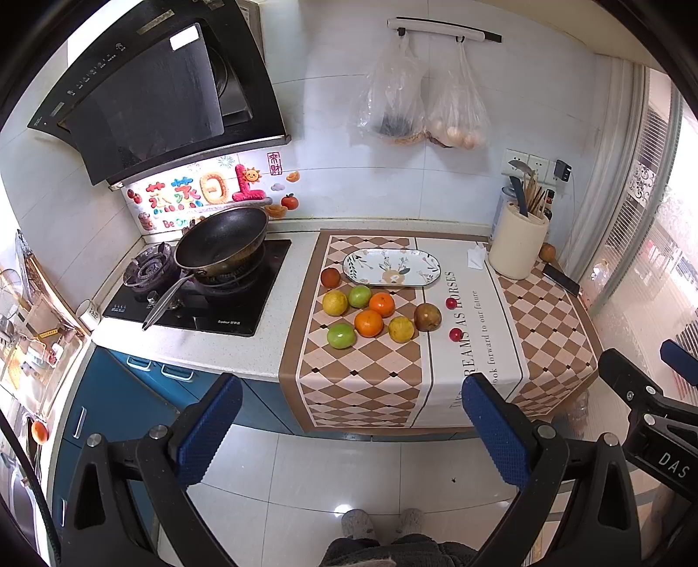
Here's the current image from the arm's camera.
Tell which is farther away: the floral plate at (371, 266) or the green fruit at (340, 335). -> The farther one is the floral plate.
